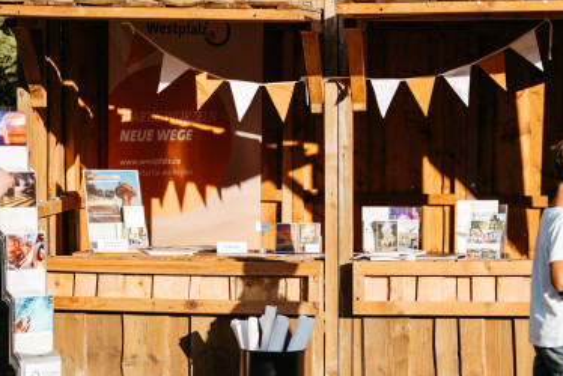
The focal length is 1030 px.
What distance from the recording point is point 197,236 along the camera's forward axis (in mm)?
7647

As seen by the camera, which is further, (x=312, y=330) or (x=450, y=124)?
(x=450, y=124)

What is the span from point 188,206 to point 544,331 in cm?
363

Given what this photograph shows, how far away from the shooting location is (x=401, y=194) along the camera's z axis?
7.88 m

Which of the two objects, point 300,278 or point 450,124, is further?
point 450,124

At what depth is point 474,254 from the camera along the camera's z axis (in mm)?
6568

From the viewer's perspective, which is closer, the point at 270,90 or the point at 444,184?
the point at 270,90

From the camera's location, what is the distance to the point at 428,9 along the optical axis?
5.90 meters

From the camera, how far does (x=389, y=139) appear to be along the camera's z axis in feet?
26.0

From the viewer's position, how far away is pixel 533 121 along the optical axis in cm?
773

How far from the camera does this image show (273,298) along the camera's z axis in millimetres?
6381

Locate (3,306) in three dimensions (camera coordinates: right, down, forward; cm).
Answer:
(-317, 135, 1203)

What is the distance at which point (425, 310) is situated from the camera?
6.25m

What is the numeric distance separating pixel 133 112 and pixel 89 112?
0.32m

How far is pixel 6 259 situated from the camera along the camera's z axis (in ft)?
20.3

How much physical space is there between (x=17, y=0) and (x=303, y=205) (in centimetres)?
261

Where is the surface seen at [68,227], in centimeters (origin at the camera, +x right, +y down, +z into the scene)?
(-155, 29, 766)

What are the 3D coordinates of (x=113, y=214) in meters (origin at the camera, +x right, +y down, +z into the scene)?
(-1.15, 0.18, 7.17)

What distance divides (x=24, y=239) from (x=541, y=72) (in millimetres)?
3968

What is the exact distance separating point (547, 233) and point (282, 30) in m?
3.60

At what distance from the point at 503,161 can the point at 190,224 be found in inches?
95.3
